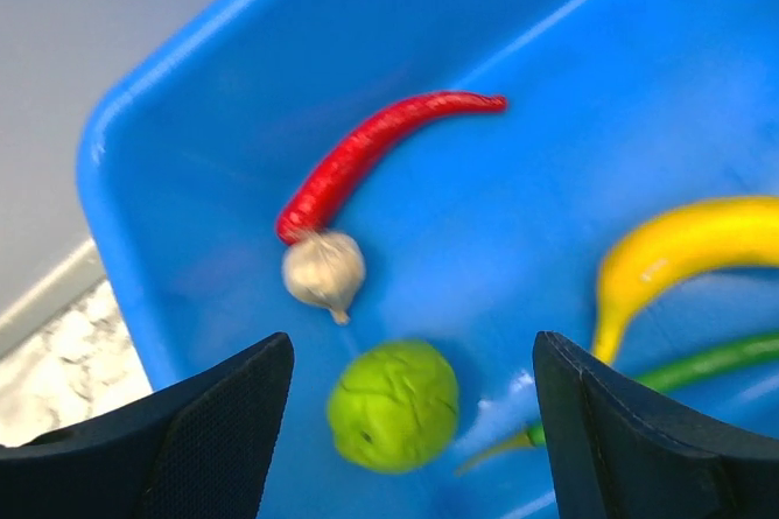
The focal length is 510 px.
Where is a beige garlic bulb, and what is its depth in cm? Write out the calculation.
Location: (324, 259)
Edge pixels: (283, 256), (360, 285)
Apparent size = √((360 - 283)² + (285 - 256)²) = 82 px
Physical size ≈ 4.7 cm
Distance = focal length · physical size / apparent size = 510 · 4.7 / 82 = 29.2 cm
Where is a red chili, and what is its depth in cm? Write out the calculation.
Location: (344, 166)
Edge pixels: (278, 217), (469, 92)
Apparent size = √((469 - 278)² + (217 - 92)²) = 228 px
Physical size ≈ 13.8 cm
Distance = focal length · physical size / apparent size = 510 · 13.8 / 228 = 30.9 cm
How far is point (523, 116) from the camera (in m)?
0.300
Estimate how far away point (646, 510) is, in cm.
7.3
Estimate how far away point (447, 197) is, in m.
0.309
